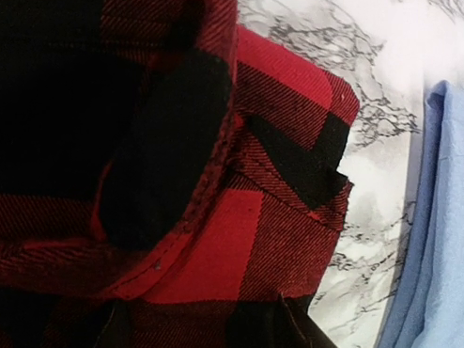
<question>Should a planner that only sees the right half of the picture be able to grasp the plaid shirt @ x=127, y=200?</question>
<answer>no</answer>
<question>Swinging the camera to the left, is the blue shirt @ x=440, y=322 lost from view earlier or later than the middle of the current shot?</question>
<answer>earlier</answer>
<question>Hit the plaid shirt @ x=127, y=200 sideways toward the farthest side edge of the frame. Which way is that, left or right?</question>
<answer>right</answer>
